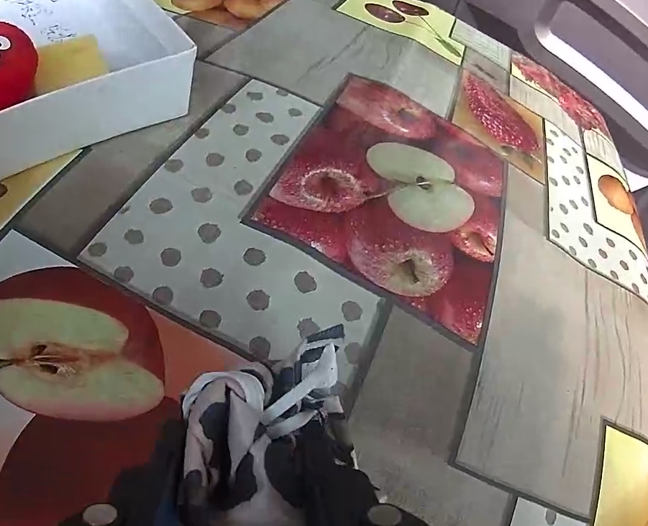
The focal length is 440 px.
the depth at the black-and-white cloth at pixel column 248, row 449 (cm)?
9.8 centimeters.

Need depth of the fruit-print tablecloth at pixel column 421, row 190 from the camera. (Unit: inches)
9.1 inches.

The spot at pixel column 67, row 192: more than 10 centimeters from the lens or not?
Yep.

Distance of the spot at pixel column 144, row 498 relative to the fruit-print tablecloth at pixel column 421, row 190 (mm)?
199 millimeters.

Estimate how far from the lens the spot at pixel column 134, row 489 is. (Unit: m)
0.077 meters.

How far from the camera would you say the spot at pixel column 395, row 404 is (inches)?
6.4 inches.

